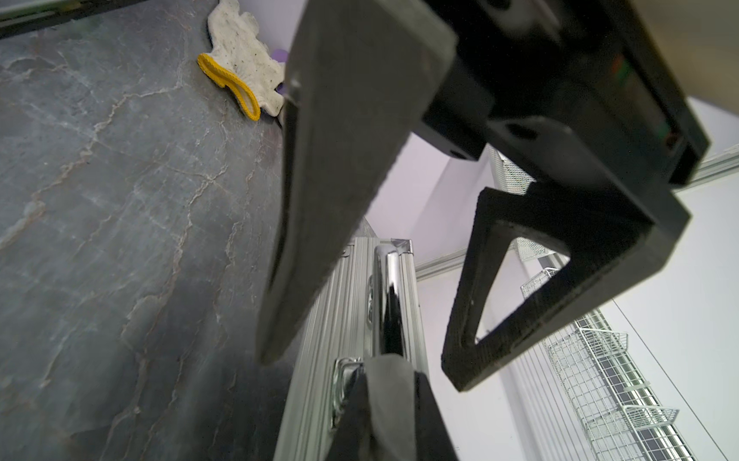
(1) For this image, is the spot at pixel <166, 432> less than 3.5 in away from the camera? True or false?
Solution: false
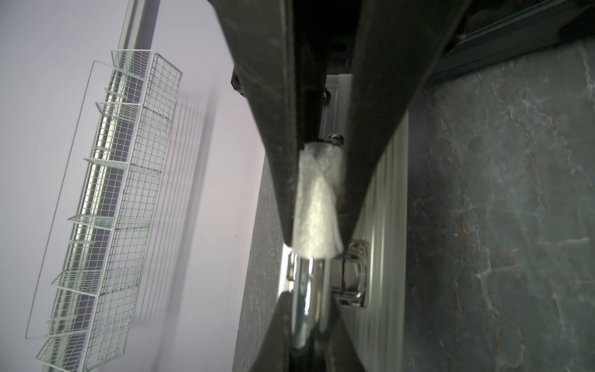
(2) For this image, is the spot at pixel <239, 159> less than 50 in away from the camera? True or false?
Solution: true
